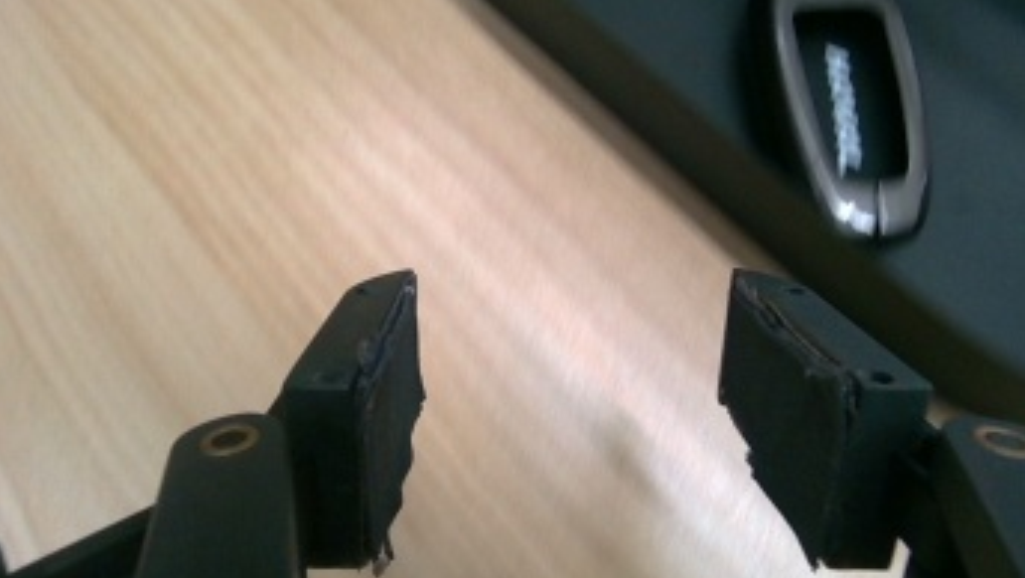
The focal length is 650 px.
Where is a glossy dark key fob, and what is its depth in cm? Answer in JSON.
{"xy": [832, 46], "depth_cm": 17.3}
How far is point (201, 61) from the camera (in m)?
0.195
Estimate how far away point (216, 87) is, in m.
0.191
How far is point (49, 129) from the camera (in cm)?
18.7
